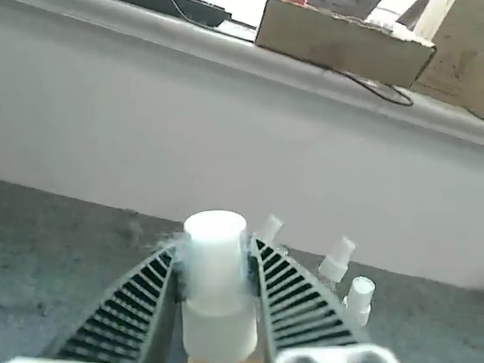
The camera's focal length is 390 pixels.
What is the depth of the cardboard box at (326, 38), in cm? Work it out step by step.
Actual size ≈ 17.2 cm
Endpoints: (262, 20), (424, 66)
Apparent size = √((424 - 262)² + (66 - 20)²) = 168 px
Distance from the camera = focal length · actual size / apparent size = 390 · 17.2 / 168 = 39.9 cm
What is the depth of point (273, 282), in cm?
10.4
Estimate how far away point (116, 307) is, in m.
0.10
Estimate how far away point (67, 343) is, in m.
0.08
